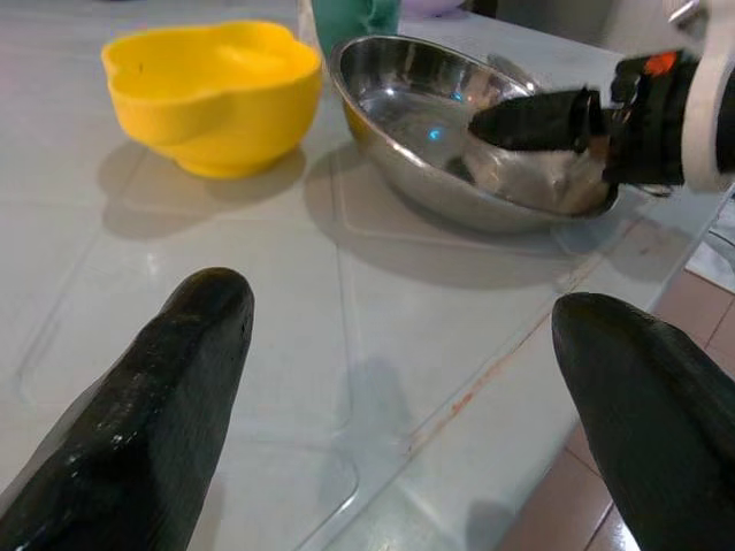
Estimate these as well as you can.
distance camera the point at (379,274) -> 20.1 cm
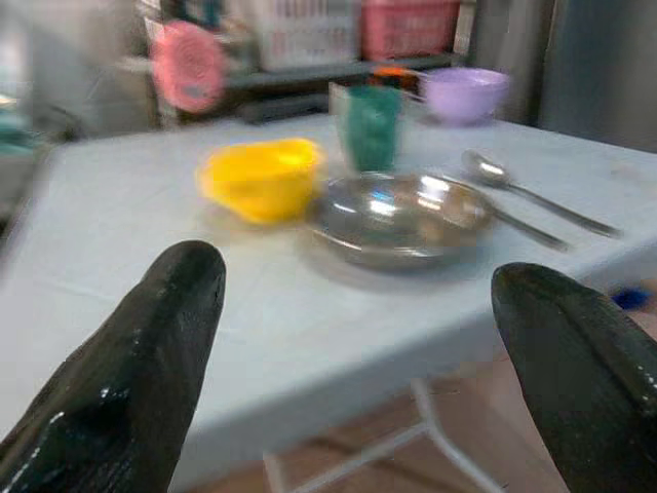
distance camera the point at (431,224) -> 35.4 cm
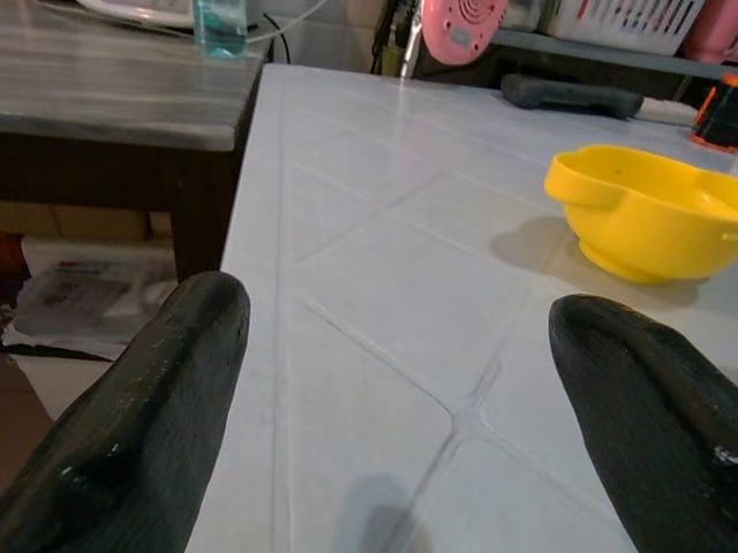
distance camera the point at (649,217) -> 22.9 cm
